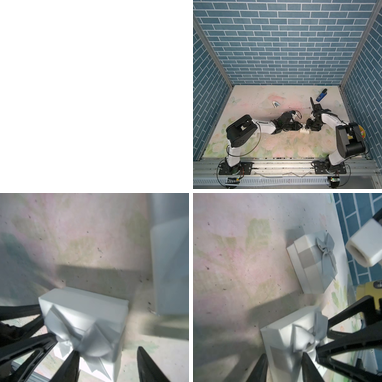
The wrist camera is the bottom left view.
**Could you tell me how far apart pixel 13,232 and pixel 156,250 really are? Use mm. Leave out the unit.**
150

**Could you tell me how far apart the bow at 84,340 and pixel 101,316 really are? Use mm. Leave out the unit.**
24

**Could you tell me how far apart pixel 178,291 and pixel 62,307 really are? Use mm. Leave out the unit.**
89

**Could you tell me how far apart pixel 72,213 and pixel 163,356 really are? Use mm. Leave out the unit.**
148

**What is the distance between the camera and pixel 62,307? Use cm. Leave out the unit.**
8.7

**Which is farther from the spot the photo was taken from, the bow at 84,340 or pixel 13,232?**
pixel 13,232

